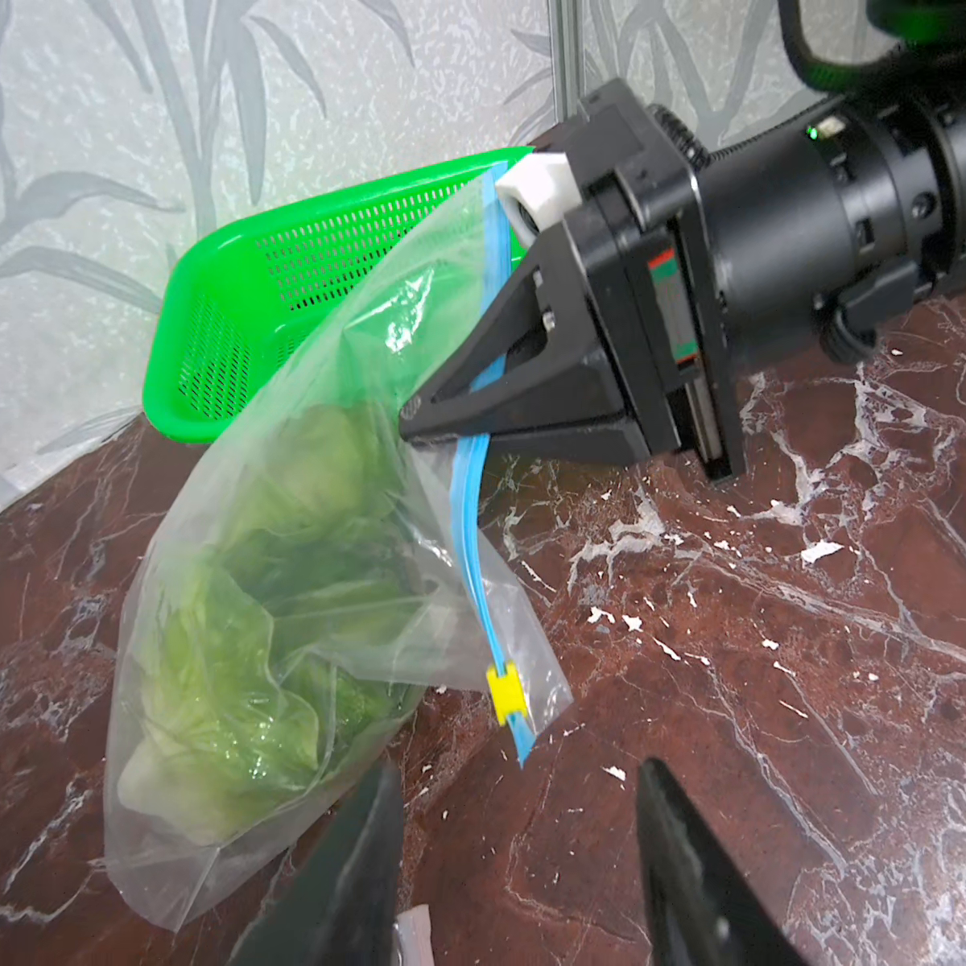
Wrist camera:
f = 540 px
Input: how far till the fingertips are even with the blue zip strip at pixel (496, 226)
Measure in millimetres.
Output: 173mm
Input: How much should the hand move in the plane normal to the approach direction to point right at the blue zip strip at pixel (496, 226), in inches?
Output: left: 0.4in, up: 2.9in
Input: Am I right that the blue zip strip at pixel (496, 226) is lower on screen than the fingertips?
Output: no
